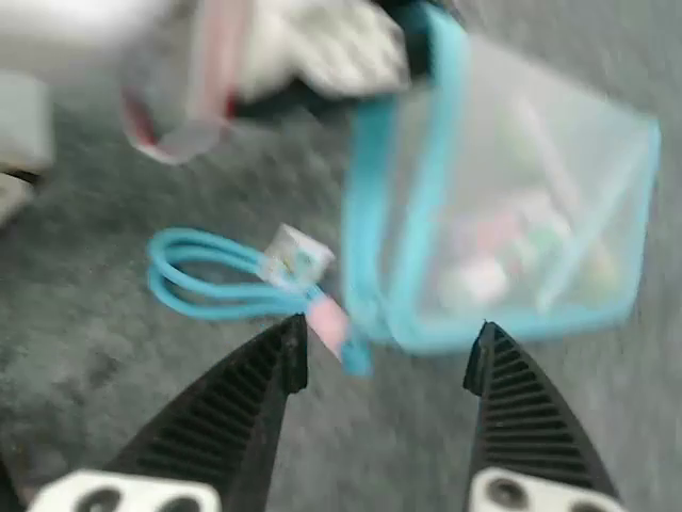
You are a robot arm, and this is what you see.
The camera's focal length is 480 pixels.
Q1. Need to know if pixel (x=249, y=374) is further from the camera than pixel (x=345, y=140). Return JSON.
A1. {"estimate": false}

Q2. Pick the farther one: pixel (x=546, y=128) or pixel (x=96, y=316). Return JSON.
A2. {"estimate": "pixel (x=546, y=128)"}

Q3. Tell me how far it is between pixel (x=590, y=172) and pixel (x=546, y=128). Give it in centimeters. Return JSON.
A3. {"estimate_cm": 4.1}

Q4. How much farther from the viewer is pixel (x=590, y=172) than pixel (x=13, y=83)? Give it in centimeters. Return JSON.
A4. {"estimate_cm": 7.9}

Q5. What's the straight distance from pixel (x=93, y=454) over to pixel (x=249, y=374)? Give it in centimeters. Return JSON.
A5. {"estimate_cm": 16.4}

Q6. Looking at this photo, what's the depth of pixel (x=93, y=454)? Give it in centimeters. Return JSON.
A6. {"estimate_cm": 22.2}

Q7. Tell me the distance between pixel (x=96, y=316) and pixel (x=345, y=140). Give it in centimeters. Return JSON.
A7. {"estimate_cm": 15.1}

